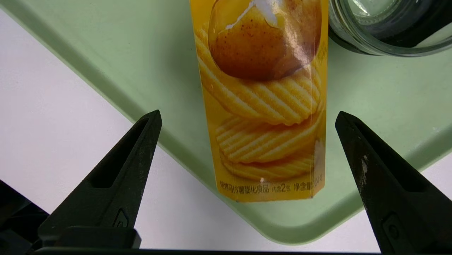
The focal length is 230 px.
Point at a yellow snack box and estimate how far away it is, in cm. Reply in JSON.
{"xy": [261, 37], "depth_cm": 9.5}
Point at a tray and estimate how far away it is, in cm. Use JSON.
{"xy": [123, 41], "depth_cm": 15.8}
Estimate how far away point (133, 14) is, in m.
0.151
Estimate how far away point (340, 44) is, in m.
0.136
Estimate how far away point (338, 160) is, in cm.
17.5
